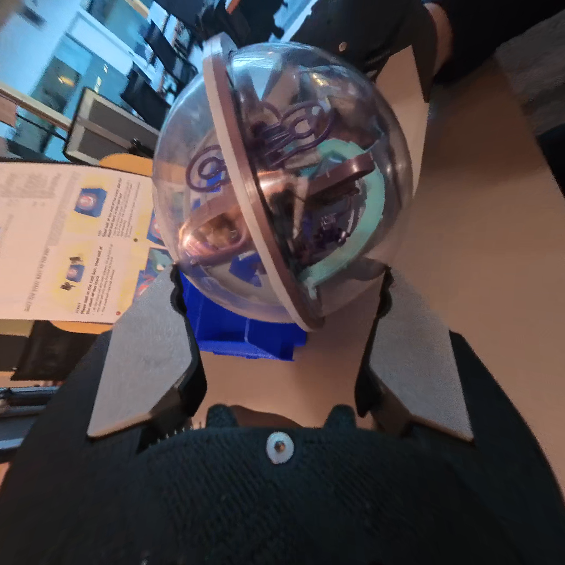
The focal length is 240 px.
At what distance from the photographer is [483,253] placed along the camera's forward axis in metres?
0.192

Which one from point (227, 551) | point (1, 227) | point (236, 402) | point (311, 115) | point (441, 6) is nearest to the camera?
point (227, 551)

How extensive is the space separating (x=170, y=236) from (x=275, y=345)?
163mm

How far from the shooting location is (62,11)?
4748 mm

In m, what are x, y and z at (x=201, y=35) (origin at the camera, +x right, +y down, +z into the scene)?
(-0.558, -1.697, 1.627)

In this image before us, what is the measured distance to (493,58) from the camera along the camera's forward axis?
226 mm

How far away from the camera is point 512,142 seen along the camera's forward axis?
0.650 feet

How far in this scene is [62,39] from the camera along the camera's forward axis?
478.4 centimetres

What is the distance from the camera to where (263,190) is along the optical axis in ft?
0.270

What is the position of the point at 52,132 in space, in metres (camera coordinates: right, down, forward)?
(-4.297, -2.800, 4.435)

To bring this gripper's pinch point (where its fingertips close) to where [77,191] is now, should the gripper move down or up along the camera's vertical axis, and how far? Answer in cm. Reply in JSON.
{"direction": "up", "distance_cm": 14.7}

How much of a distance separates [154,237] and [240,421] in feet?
1.123

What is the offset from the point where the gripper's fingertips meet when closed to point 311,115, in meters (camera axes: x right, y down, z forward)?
(0.012, -0.051, -0.059)

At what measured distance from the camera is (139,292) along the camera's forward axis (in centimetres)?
39.9

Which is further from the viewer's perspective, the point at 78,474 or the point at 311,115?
the point at 311,115

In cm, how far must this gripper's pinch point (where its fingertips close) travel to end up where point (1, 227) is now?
52.7

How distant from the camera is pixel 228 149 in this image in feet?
0.249

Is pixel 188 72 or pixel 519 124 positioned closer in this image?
pixel 519 124

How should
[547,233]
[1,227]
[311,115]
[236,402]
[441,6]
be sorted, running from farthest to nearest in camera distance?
[1,227] > [236,402] > [441,6] > [547,233] > [311,115]

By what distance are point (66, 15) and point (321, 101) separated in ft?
27.380

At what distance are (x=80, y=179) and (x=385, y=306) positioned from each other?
1.833 ft

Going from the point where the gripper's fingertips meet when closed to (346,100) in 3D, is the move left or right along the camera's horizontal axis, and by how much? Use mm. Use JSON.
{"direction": "right", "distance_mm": 27}

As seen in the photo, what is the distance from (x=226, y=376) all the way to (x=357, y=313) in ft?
0.813

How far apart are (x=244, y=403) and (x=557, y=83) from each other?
1352 mm

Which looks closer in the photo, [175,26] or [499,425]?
[499,425]

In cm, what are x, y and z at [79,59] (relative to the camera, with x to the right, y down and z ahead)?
(-423.7, -467.4, 495.7)

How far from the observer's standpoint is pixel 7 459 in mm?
429
